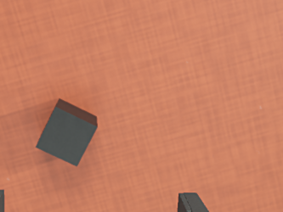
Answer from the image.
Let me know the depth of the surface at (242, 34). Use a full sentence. The depth of the surface at (242, 34) is 0.279 meters.
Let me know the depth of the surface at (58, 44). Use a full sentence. The depth of the surface at (58, 44) is 0.264 meters.
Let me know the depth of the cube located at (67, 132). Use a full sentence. The depth of the cube located at (67, 132) is 0.247 meters.
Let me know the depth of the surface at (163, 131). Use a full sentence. The depth of the surface at (163, 131) is 0.286 meters.
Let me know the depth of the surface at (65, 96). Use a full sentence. The depth of the surface at (65, 96) is 0.272 meters.
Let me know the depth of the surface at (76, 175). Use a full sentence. The depth of the surface at (76, 175) is 0.285 meters.
